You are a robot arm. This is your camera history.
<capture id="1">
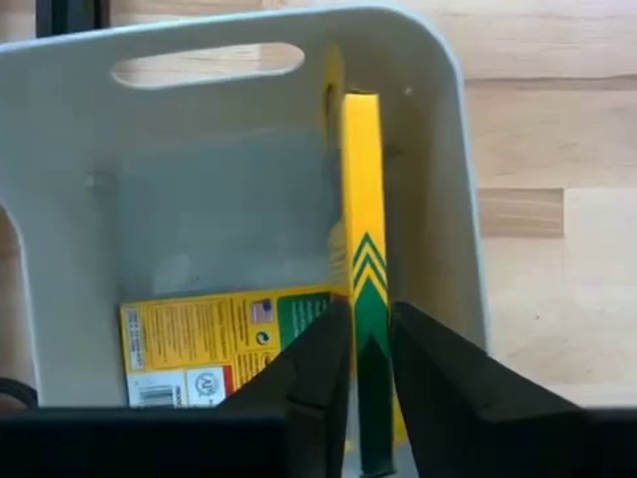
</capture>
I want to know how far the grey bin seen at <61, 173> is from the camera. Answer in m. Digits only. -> 0.157
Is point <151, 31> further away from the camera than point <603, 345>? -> no
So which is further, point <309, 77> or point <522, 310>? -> point <522, 310>
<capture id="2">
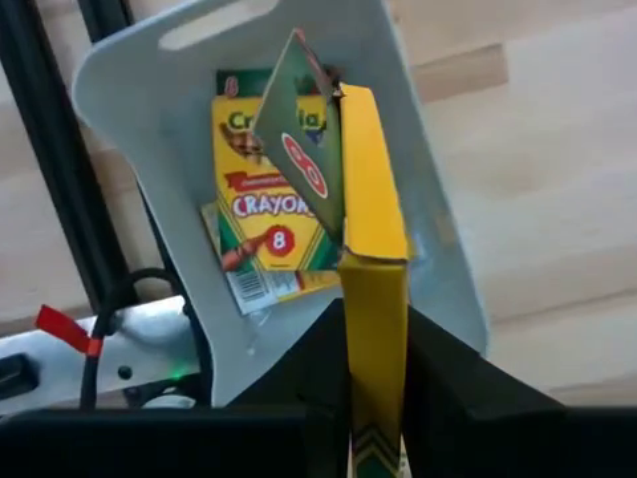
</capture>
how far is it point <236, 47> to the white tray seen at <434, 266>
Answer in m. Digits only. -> 0.174
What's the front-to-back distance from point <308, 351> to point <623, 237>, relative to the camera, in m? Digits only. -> 0.179
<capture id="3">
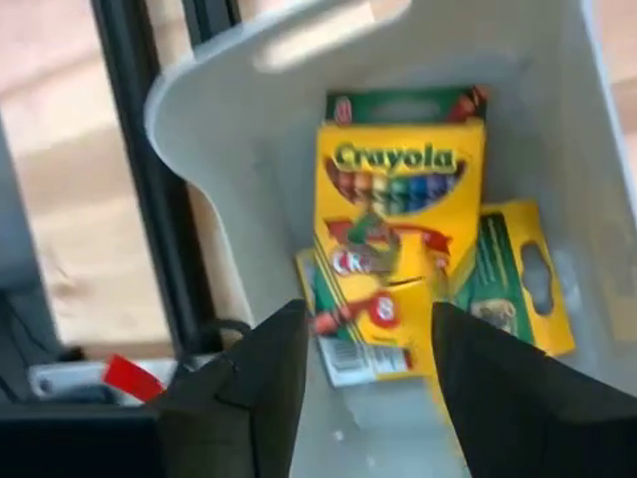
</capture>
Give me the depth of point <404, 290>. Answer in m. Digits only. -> 0.186
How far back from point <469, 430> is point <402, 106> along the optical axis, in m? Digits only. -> 0.105
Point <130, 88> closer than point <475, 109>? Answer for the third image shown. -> no
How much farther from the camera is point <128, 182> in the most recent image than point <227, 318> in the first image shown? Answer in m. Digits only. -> 0.081
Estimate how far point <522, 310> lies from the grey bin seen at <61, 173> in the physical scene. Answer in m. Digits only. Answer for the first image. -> 0.195
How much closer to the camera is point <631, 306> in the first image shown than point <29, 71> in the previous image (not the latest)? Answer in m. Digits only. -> 0.062
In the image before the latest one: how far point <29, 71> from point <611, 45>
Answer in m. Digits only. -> 0.330
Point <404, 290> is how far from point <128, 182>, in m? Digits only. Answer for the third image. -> 0.177
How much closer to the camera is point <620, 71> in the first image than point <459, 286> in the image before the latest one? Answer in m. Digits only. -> 0.067
